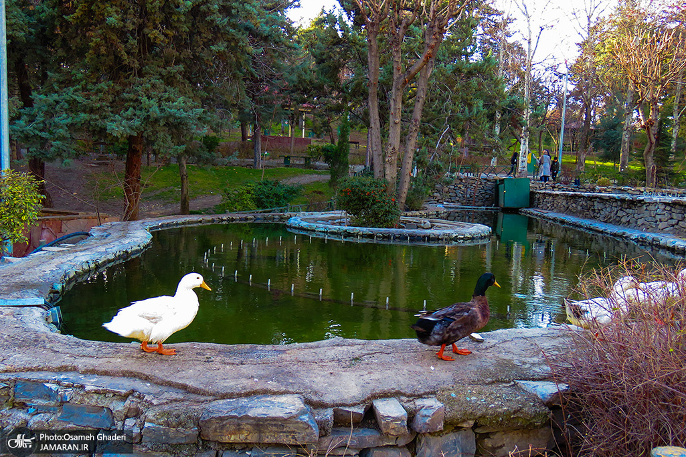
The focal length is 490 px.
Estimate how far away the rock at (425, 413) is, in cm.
354.1
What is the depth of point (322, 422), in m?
3.441
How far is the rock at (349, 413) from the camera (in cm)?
353.9
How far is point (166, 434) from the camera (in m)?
3.352
